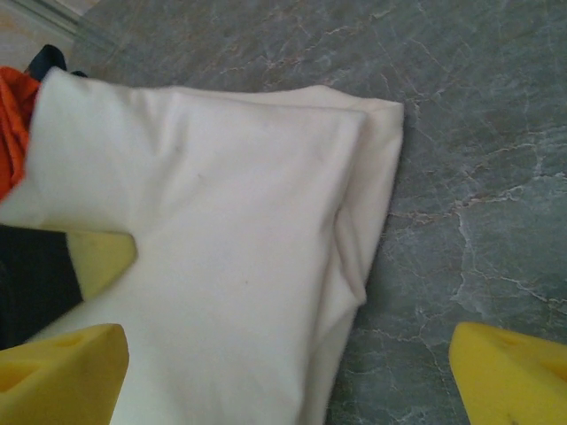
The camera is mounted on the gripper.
- depth at the point at (309,288): 6.9 inches
- distant one of the point at (535,344), the point at (331,149): The point at (331,149)
- the point at (427,150) camera range: 6.8 inches
- the point at (200,209) range from camera: 8.0 inches
